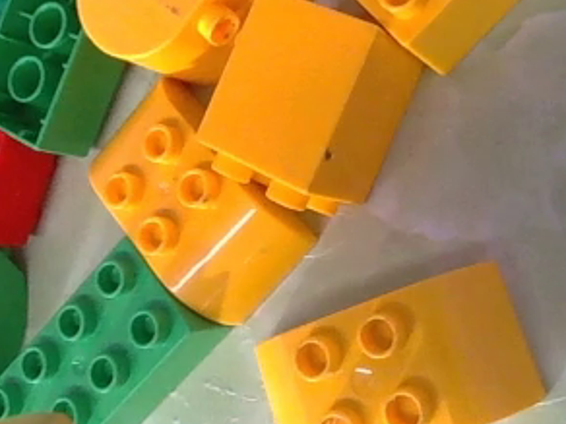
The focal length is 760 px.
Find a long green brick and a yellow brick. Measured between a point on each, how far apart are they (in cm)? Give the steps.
Long green brick: pixel (123, 341), depth ≈ 18.5 cm
Yellow brick: pixel (419, 364), depth ≈ 15.6 cm
Difference in the image plane ≈ 7.1 cm
Depth difference = 18.5 − 15.6 = 2.9 cm
Total distance = √(difference in the image plane² + depth difference²) = √(7.1² + 2.9²) = 7.7 cm
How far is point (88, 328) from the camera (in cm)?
18.6
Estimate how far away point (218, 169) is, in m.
0.17
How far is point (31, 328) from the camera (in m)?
0.22
